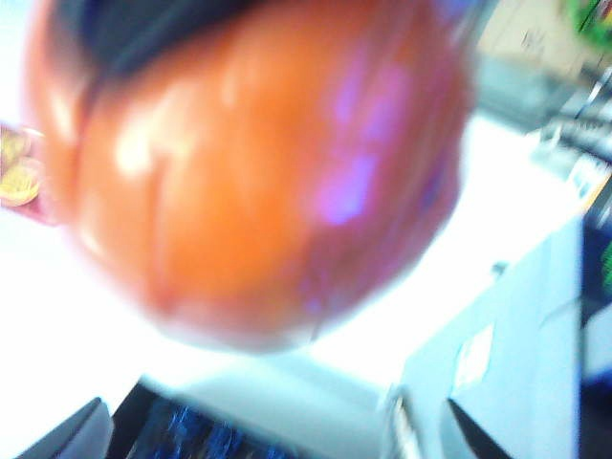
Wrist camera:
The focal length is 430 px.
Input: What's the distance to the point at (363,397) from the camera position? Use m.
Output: The point at (363,397) sits about 0.687 m away.
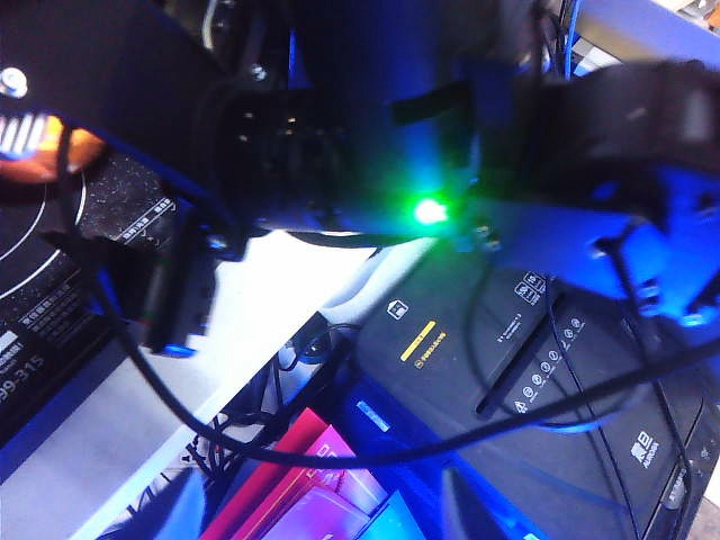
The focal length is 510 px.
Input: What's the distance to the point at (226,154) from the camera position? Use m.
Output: The point at (226,154) sits about 0.194 m away.
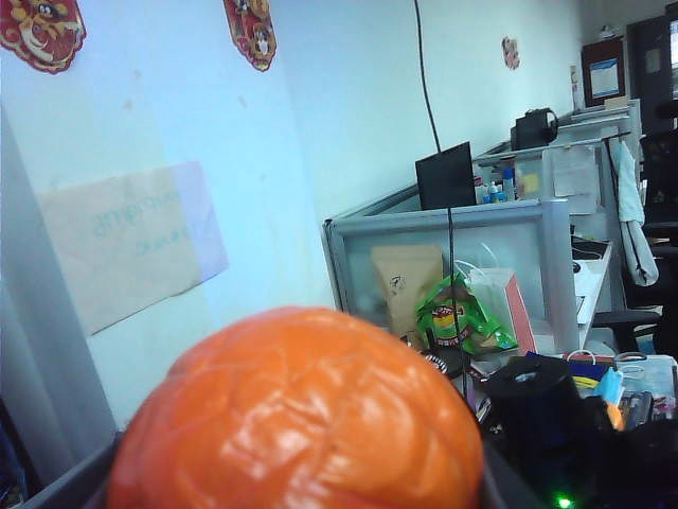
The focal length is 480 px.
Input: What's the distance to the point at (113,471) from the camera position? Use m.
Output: The point at (113,471) sits about 0.083 m away.
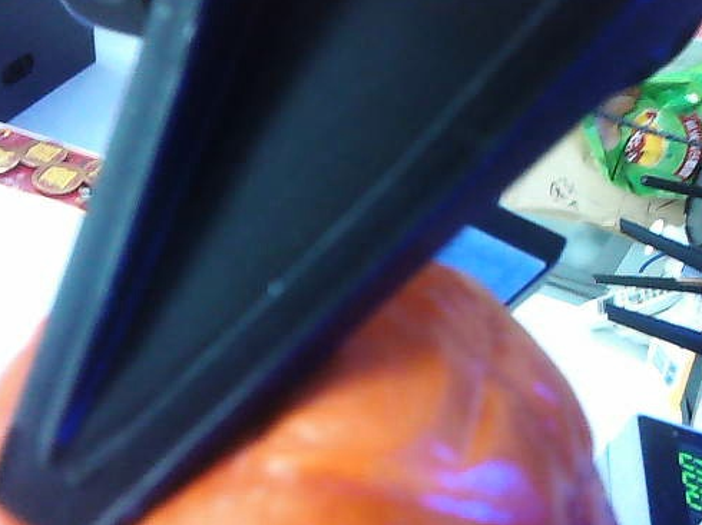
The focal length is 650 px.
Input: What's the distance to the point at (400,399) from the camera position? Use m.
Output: The point at (400,399) sits about 0.056 m away.
